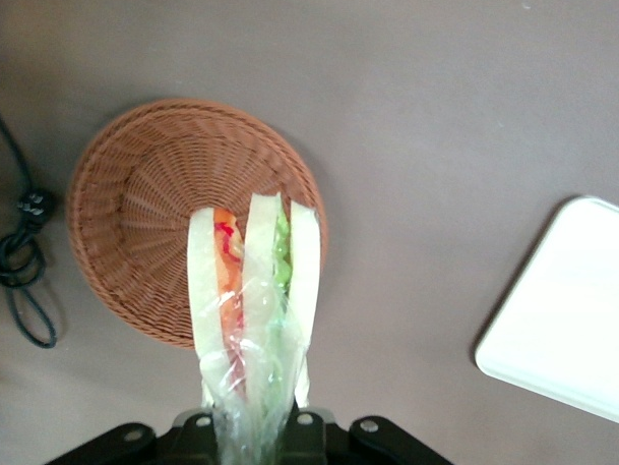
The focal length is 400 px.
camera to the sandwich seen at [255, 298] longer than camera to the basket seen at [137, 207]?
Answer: No
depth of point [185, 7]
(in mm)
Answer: 431 millimeters
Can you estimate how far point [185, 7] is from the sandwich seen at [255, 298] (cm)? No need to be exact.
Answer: 42 centimeters
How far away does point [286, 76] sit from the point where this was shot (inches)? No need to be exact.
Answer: 18 inches
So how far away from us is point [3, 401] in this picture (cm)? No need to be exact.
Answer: 58 centimeters
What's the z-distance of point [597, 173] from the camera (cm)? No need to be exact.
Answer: 47 centimeters
